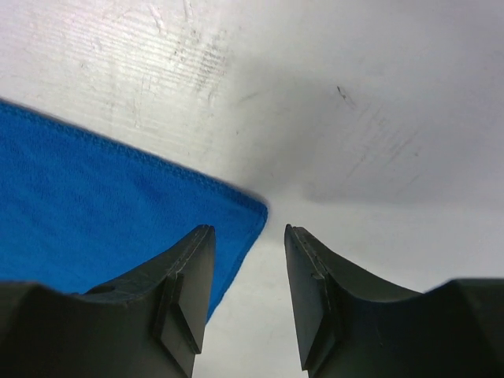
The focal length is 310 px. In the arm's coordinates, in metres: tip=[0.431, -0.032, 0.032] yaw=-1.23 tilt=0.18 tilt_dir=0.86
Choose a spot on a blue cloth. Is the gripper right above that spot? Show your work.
Blue cloth: pixel (93, 206)
Spot straight below the gripper: (248, 196)
Offset right in the image ≈ -0.093 m
Offset up in the image ≈ -0.017 m
Image right, in the arm's axes = (cos(yaw), sin(yaw)) = (cos(-1.23), sin(-1.23)) = (0.334, -0.942)
Image up, in the arm's axes = (-sin(yaw), cos(yaw)) = (0.942, 0.334)
Move = offset right × image right + offset up × image up = -0.093 × (0.334, -0.942) + (-0.017) × (0.942, 0.334) = (-0.047, 0.082) m
New position = tip + move = (0.431, -0.032) + (-0.047, 0.082) = (0.384, 0.050) m
Length of the move = √((-0.047)² + 0.082²) = 0.095 m
Lined up (within 0.02 m)? 0.095 ≥ 0.02, so no
